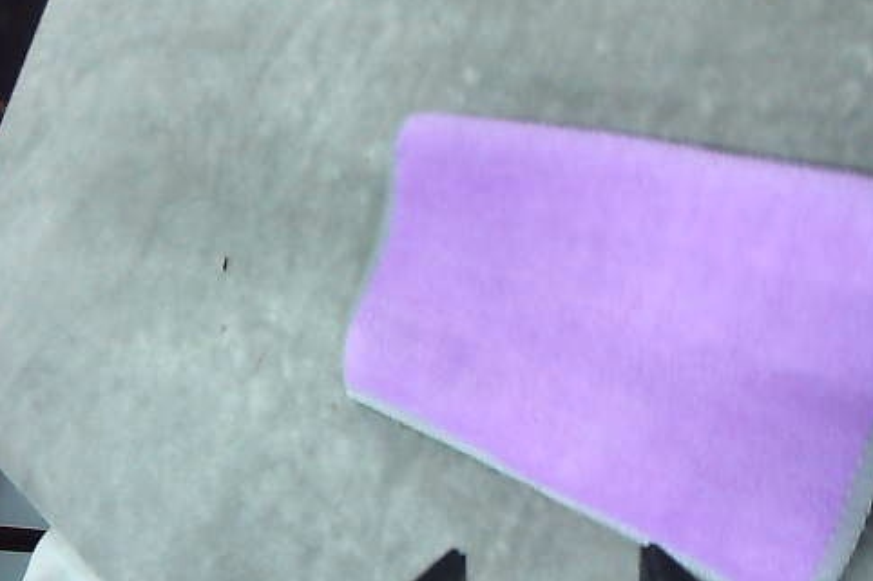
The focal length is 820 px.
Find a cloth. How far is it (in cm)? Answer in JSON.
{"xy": [681, 337], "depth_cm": 25.7}
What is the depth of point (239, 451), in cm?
39.9
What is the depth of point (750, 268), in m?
0.246
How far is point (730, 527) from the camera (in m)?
0.232
